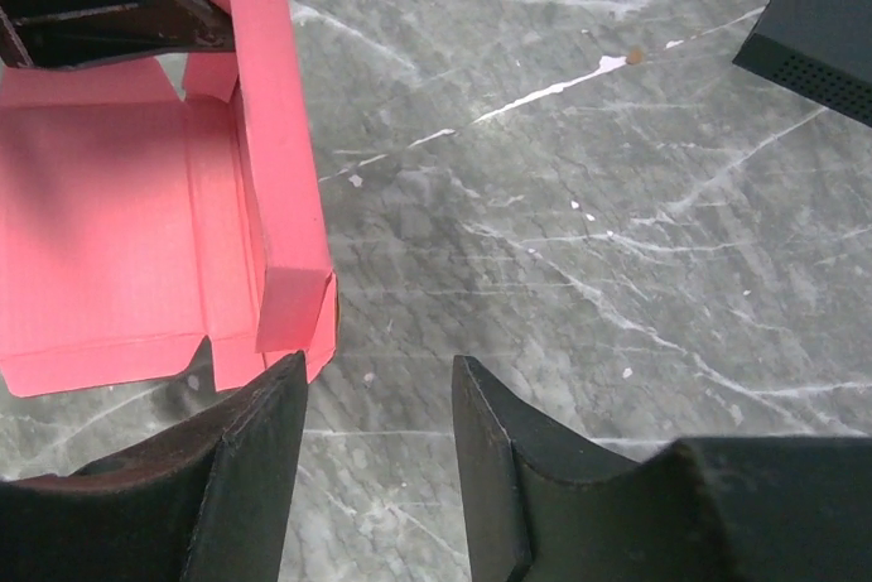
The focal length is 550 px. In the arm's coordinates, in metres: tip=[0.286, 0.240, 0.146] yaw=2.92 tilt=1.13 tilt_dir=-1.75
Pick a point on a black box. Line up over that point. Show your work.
Black box: at (838, 49)
Spot straight below the gripper: (414, 406)
Gap right in the picture ≈ 0.222 m
Gap up in the picture ≈ 0.178 m
Picture right, in the arm's axes = (cos(yaw), sin(yaw)) = (cos(2.92), sin(2.92)) = (-0.976, 0.220)
Picture up, in the arm's axes = (-sin(yaw), cos(yaw)) = (-0.220, -0.976)
Move = gap right · picture right + gap up · picture up = 0.222 · (-0.976, 0.220) + 0.178 · (-0.220, -0.976) = (-0.256, -0.125) m
Target = tip + move = (0.286, 0.240) + (-0.256, -0.125) = (0.030, 0.115) m
Length of the move = √((-0.256)² + (-0.125)²) = 0.285 m
Lined up to begin with (within 0.02 m)? 0.285 ≥ 0.02, so no
